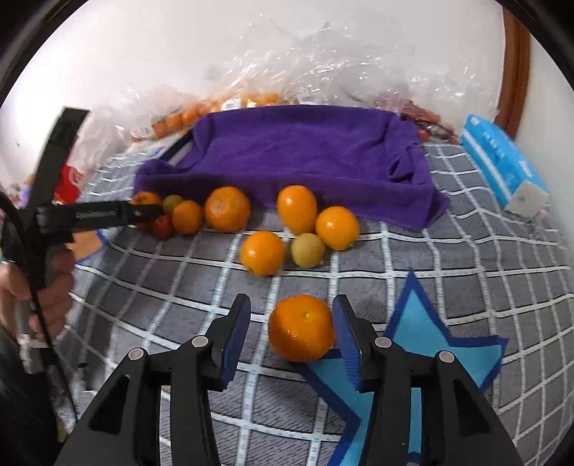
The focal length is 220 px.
(1) What's the distance to the point at (176, 329) from the camera position?
A) 5 in
B) 9 in
Solution: A)
(2) Relative to the camera, is the point at (305, 171) farther off than the point at (299, 291)?
A) No
B) Yes
Solution: B)
(3) Which is farther from the spot the photo was taken from, the point at (363, 390) or the point at (202, 275)?
A) the point at (202, 275)
B) the point at (363, 390)
Solution: A)
(4) For this image, determine the depth of the point at (337, 117).
A) 25 in
B) 54 in
C) 117 in
D) 12 in
Solution: D)
(5) Camera-to-point at (356, 370) range?
A) 3 in
B) 4 in
Solution: A)
